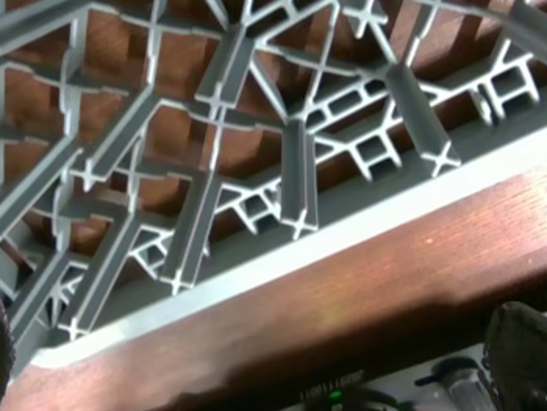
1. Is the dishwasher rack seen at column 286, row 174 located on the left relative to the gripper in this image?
No
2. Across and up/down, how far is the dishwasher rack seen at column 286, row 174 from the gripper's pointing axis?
Right: 0.014 m; down: 0.026 m
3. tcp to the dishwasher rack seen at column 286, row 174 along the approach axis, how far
0.110 m
